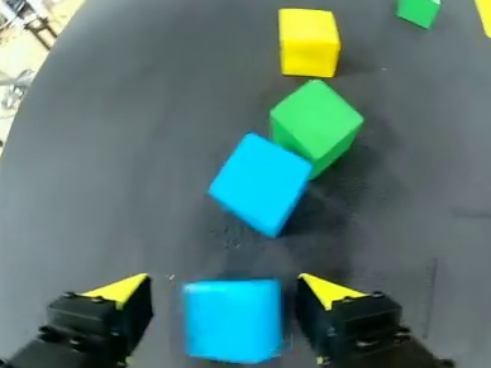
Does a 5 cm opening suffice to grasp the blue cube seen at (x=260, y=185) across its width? Yes.
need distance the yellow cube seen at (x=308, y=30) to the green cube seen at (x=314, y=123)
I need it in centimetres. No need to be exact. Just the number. 6
